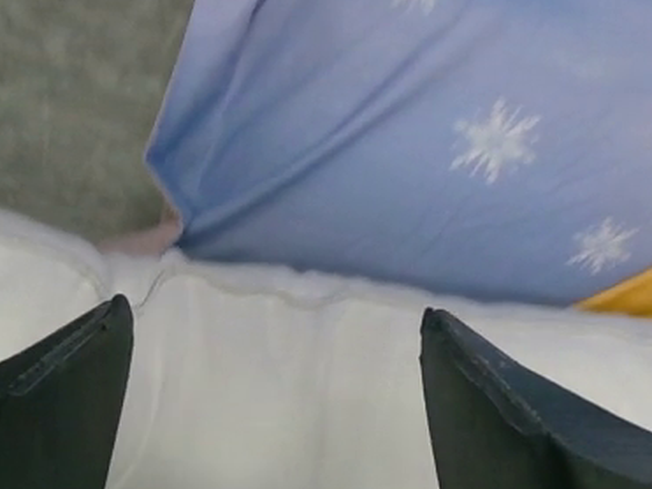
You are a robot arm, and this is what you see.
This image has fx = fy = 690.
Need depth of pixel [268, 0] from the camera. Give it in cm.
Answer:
36.5 centimeters.
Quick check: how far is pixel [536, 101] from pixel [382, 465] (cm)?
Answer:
20.5 centimeters.
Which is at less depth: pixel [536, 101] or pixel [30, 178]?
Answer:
Pixel [536, 101].
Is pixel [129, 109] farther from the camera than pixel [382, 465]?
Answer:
Yep.
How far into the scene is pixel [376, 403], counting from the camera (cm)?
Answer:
23.7 centimeters.
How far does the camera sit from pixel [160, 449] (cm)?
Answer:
20.4 centimeters.
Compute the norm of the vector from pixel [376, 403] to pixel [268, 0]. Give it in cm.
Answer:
22.9 centimeters.
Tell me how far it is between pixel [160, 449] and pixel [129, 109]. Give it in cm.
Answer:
32.6 centimeters.
